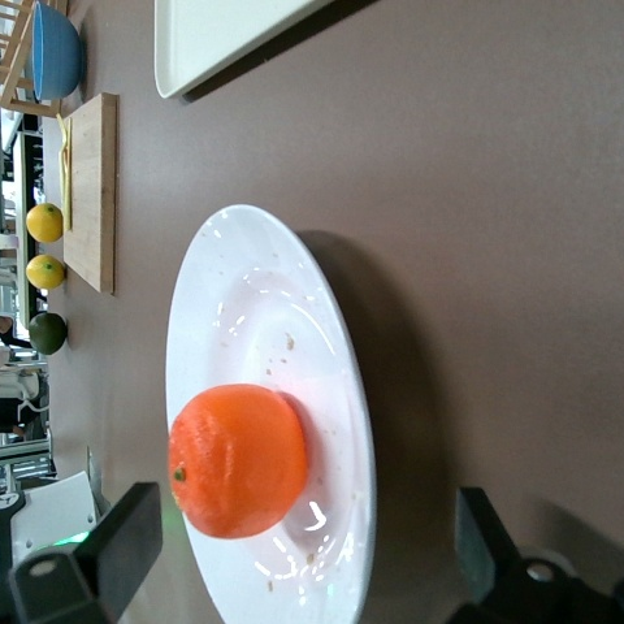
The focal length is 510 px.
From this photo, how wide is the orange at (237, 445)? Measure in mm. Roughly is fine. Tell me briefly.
66 mm
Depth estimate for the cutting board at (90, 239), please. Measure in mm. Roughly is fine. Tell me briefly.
About 674 mm.
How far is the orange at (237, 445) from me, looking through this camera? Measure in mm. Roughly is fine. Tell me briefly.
It's roughly 227 mm from the lens.
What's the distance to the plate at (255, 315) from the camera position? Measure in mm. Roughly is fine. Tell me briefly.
It's 294 mm away.
